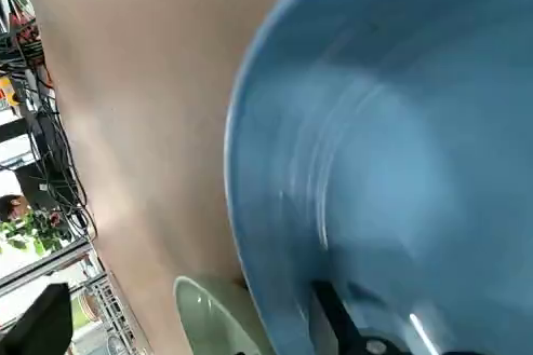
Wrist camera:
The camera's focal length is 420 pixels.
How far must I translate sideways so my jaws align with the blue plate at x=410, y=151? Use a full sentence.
The left/right displacement of the blue plate at x=410, y=151 relative to the tool tip is 2.3 in right.
